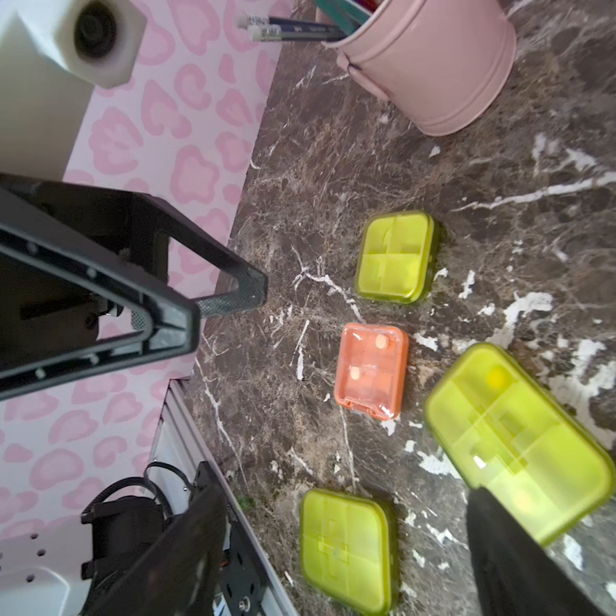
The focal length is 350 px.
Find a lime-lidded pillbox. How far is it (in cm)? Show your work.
Location: (518, 450)
Edges: (472, 487), (558, 404)
Apparent size = sqrt((558 - 472)^2 + (487 - 404)^2) = 120 px
Actual size: about 6.7 cm
Depth = focal length * actual size / apparent size = 350 * 6.7 / 120 = 19.5 cm
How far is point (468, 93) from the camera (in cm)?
25.2
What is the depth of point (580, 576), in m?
0.18
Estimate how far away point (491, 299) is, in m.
0.24
